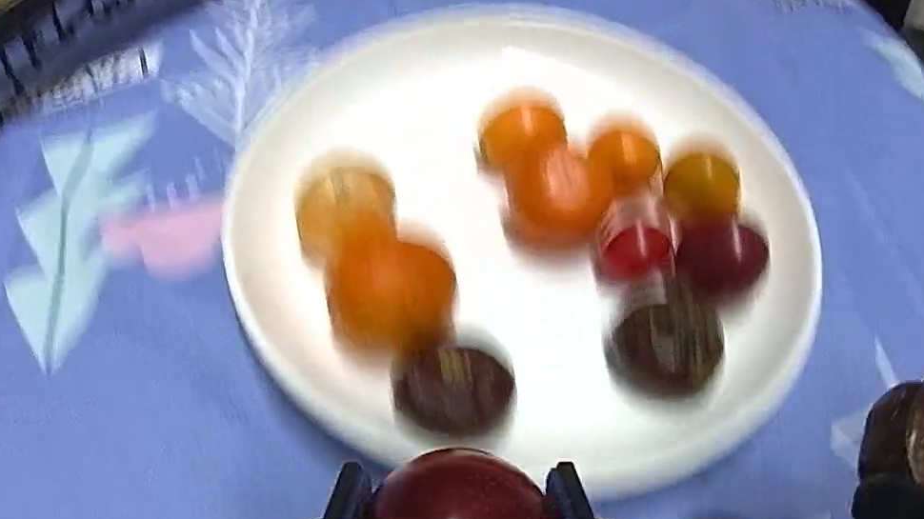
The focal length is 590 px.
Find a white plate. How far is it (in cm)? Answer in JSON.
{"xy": [403, 93], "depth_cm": 28.5}
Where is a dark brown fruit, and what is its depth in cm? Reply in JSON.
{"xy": [451, 390], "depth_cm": 18.9}
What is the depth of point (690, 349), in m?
0.194
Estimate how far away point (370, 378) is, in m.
0.212
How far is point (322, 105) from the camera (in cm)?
26.5
